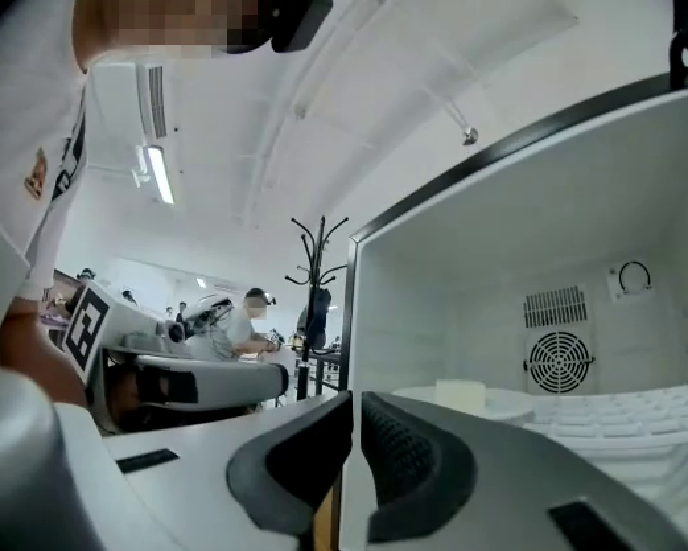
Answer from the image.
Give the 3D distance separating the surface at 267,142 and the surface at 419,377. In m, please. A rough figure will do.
3.4
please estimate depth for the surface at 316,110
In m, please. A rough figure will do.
2.3
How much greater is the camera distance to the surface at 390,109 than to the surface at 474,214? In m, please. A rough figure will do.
2.0
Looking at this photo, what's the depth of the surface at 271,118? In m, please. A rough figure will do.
2.3
